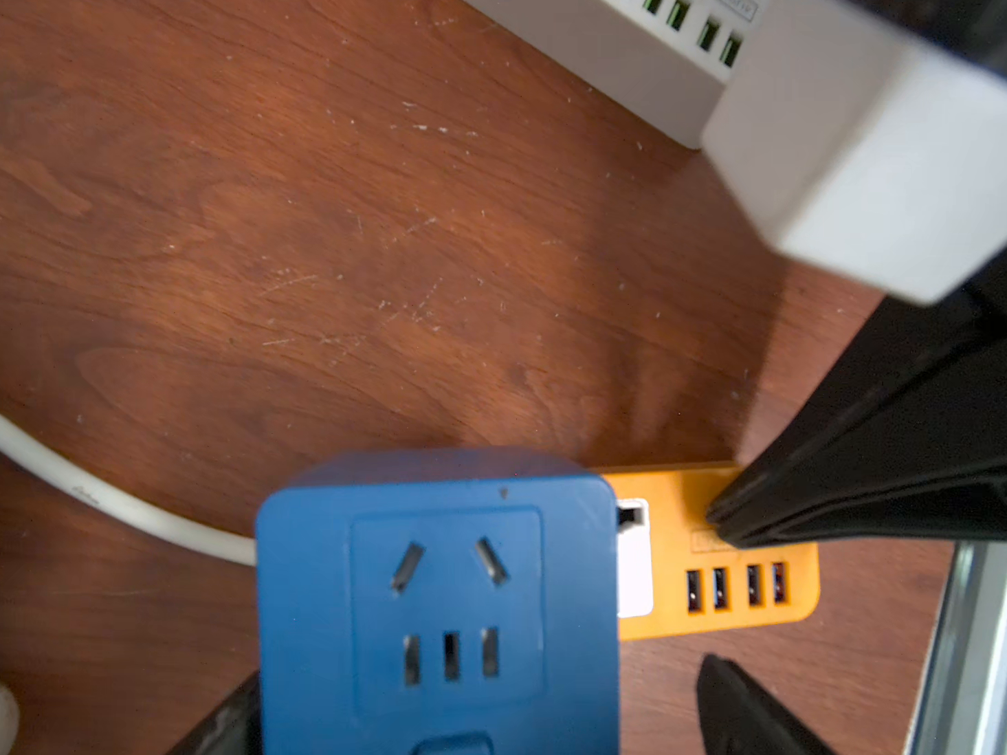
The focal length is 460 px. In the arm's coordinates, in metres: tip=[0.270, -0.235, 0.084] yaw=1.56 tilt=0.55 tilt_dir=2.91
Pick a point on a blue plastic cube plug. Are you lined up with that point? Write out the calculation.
Blue plastic cube plug: pixel (438, 635)
Where the gripper would land: (501, 674)
Error right in the picture ≈ -0.012 m
Error up in the picture ≈ 0.015 m
Picture right, in the arm's axes = (cos(yaw), sin(yaw)) = (cos(1.56), sin(1.56)) = (0.011, 1.000)
Picture up, in the arm's axes = (-sin(yaw), cos(yaw)) = (-1.000, 0.011)
Move = error right * picture right + error up * picture up = -0.012 * (0.011, 1.000) + 0.015 * (-1.000, 0.011) = (-0.015, -0.012) m
Target = tip + move = (0.270, -0.235) + (-0.015, -0.012) = (0.255, -0.247) m
Length of the move = sqrt((-0.015)^2 + (-0.012)^2) = 0.019 m
Lined up (within 0.02 m)? 0.019 < 0.02, so yes
